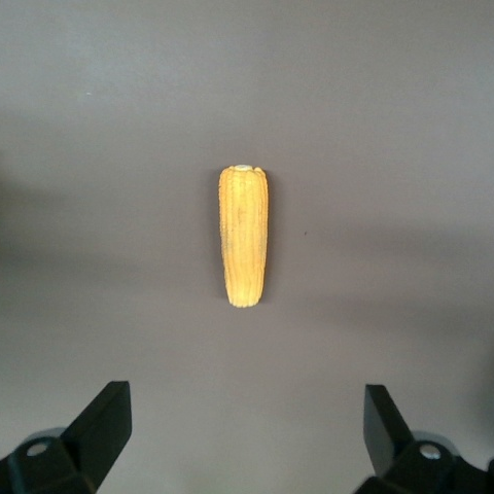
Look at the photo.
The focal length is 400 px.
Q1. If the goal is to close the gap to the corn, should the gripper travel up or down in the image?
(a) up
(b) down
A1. a

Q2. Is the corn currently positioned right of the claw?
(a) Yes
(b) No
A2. b

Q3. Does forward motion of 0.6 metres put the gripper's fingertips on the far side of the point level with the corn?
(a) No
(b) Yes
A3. b

